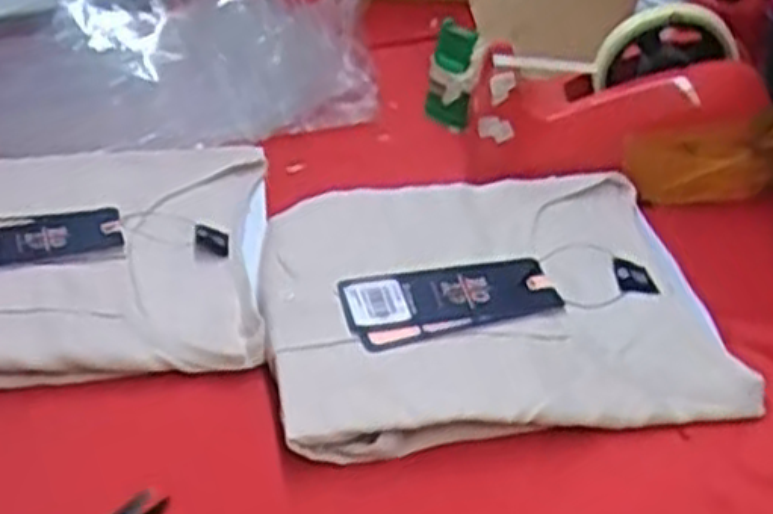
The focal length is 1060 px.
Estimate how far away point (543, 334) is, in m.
0.61
